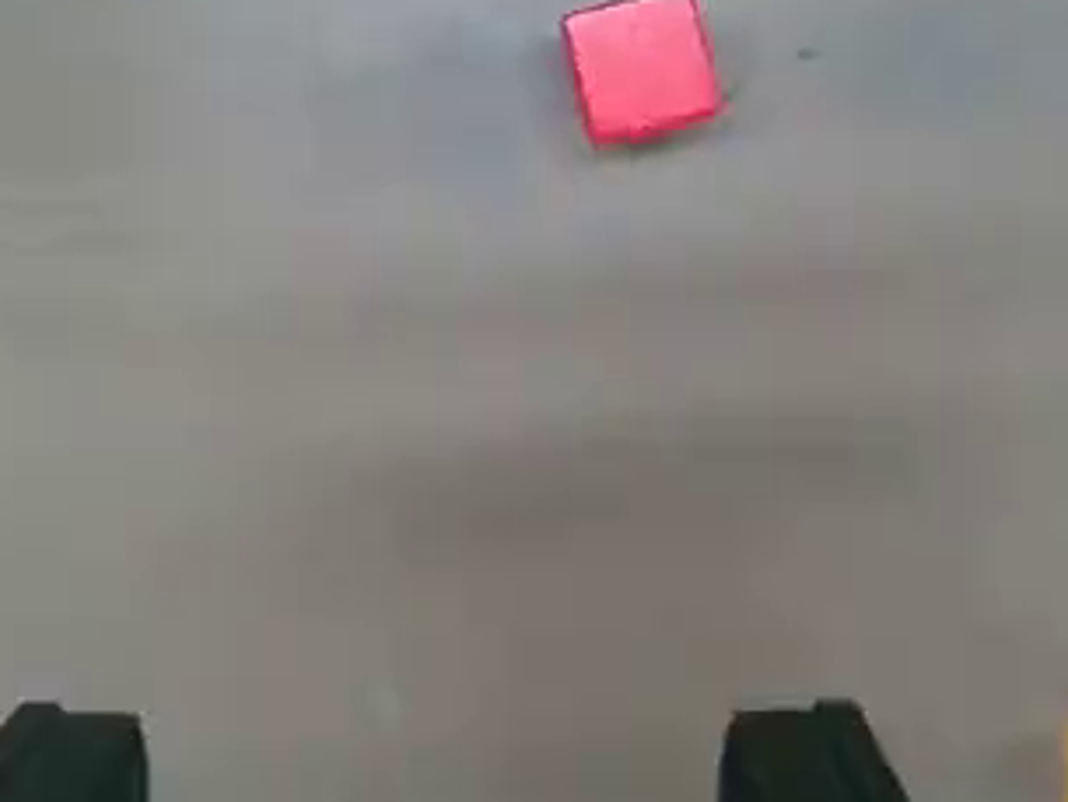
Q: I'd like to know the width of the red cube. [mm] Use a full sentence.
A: From the image, the width of the red cube is estimated at 49 mm.
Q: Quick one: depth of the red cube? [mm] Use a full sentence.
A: In camera coordinates, the red cube has a depth of 493 mm.
